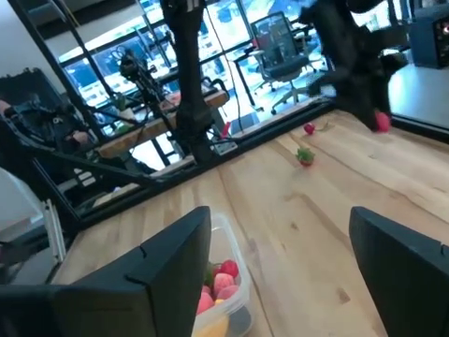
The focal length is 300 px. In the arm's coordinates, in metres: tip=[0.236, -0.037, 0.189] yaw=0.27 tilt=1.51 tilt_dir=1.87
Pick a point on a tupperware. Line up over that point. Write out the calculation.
Tupperware: at (238, 256)
Spot straight below the gripper: below the image
Offset right in the image ≈ -0.103 m
Offset up in the image ≈ 0.193 m
Image right, in the arm's axes = (cos(yaw), sin(yaw)) = (cos(0.27), sin(0.27)) = (0.964, 0.267)
Image up, in the arm's axes = (-sin(yaw), cos(yaw)) = (-0.267, 0.964)
Move = offset right × image right + offset up × image up = -0.103 × (0.964, 0.267) + 0.193 × (-0.267, 0.964) = (-0.151, 0.159) m
Goal = tip + move = (0.236, -0.037) + (-0.151, 0.159) = (0.085, 0.122) m
Distance to move = √((-0.151)² + 0.159²) = 0.219 m
Lined up before the move (within 0.02 m)? 0.219 ≥ 0.02, so no
